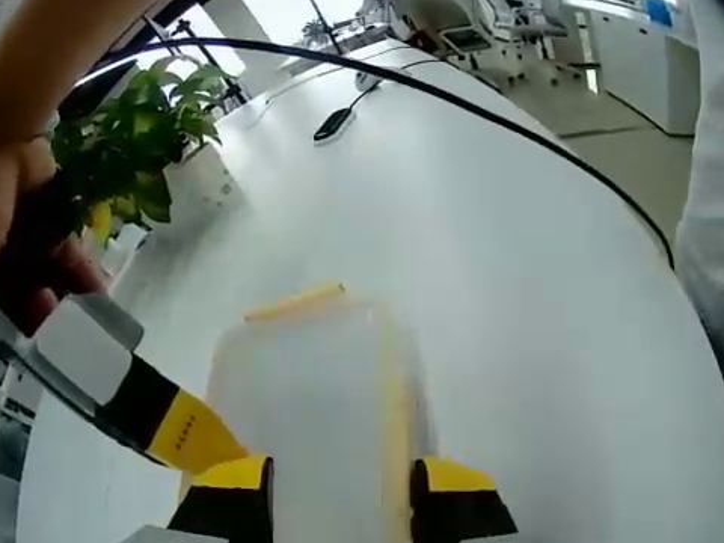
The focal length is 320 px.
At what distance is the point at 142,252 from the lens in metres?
0.608

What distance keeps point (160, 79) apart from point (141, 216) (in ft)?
0.751

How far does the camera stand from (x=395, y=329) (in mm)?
225

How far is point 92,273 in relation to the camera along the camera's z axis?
0.388 ft

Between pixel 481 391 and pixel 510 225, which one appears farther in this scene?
pixel 510 225

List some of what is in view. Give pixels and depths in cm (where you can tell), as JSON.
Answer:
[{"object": "potted plant", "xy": [147, 136], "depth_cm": 35.3}, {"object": "white table", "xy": [531, 302], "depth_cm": 19.6}, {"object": "container", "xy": [317, 438]}]

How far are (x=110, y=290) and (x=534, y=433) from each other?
81.7cm

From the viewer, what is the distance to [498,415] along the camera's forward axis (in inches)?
6.22

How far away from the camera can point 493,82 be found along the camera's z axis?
2.415 m

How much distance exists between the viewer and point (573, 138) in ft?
5.167

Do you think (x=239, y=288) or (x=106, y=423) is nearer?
(x=106, y=423)

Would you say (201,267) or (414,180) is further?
(201,267)

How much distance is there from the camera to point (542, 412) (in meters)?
0.148

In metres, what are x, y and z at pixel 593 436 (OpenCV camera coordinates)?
(0.131, 0.085, 0.125)

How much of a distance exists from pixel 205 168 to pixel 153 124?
4.62 inches

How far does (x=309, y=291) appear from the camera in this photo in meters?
0.285

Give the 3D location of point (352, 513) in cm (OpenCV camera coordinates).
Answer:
(-0.4, 13.7, 14.4)

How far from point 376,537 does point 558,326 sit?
17.0 centimetres
